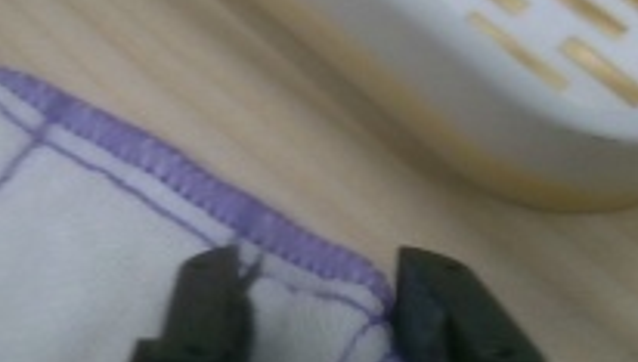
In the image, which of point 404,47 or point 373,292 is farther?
point 404,47

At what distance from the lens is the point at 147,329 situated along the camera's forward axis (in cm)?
9.2

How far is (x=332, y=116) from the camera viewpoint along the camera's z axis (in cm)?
13.5

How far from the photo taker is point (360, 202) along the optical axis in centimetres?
12.7

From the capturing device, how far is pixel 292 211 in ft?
0.408

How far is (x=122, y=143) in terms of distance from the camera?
0.116 meters

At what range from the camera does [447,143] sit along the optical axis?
0.411 feet

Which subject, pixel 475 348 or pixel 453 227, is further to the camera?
pixel 453 227

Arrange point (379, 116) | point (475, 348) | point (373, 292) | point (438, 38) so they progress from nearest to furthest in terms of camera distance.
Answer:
1. point (475, 348)
2. point (373, 292)
3. point (438, 38)
4. point (379, 116)

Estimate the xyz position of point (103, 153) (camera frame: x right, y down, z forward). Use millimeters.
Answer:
(-37, -5, 114)

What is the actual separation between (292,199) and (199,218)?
2.8 cm

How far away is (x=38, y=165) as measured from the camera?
0.116 m

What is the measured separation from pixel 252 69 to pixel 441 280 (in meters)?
0.069

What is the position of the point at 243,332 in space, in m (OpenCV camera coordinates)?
(-0.010, 0.019, 0.084)

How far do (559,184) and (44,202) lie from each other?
0.282 ft

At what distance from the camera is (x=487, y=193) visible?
0.130 m

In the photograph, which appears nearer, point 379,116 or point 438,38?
point 438,38

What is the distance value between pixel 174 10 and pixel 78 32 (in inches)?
0.81

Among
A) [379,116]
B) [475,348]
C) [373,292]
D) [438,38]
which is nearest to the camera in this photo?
[475,348]

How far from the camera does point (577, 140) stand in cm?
10.9

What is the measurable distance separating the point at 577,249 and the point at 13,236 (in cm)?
9.7

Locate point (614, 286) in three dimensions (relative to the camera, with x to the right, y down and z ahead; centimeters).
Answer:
(5.2, 1.9, 12.3)

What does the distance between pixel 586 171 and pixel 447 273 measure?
38 millimetres
